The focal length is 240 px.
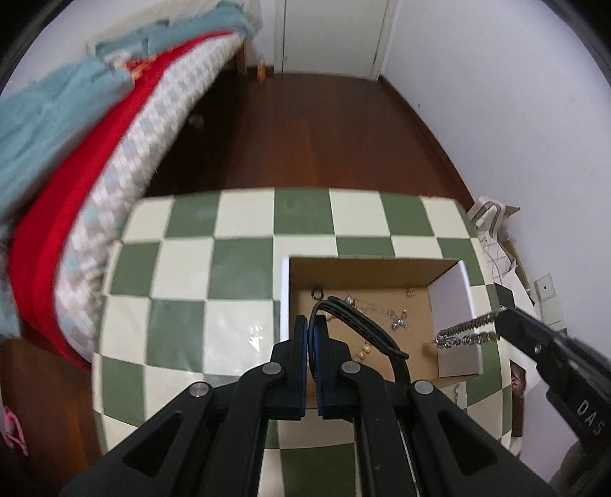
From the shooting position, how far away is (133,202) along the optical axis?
0.338m

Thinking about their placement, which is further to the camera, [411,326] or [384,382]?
[411,326]

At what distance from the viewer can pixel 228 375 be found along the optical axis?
0.210 meters

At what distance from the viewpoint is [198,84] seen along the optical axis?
1.884 ft

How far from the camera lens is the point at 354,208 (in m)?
0.316

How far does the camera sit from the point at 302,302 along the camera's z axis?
0.250m

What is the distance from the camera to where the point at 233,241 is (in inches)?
10.96

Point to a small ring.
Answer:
(317, 293)

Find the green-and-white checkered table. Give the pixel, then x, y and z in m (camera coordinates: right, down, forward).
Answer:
[183, 268], at (-0.151, 0.010, 0.257)

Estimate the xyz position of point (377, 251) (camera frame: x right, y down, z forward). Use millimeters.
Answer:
(88, -10, 289)

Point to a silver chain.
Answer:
(468, 333)

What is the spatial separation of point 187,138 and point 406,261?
4.290 feet

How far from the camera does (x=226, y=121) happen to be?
1136mm

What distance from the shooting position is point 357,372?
74mm

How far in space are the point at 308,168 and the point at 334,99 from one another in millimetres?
815

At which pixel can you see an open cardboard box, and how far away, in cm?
[372,262], 20.8 cm

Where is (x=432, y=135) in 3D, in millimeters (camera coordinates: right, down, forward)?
(760, -759, 1132)

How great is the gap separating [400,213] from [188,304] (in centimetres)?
30.7

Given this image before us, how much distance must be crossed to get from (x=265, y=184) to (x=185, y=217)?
2.220 feet

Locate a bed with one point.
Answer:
(96, 126)

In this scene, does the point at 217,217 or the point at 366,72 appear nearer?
the point at 217,217

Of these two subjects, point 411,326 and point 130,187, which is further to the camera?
point 130,187
